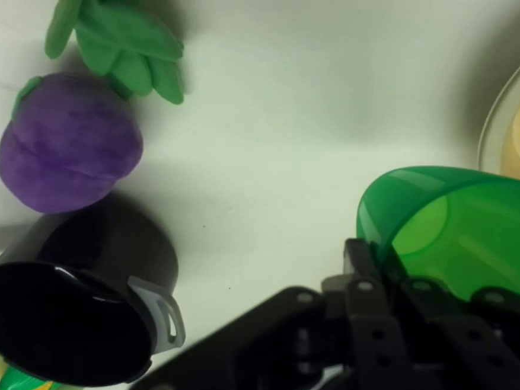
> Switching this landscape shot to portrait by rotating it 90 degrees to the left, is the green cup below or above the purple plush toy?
above
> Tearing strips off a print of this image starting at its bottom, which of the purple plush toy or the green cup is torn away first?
the green cup
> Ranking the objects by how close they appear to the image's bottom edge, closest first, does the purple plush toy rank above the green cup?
no
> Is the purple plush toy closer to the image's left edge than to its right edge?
yes
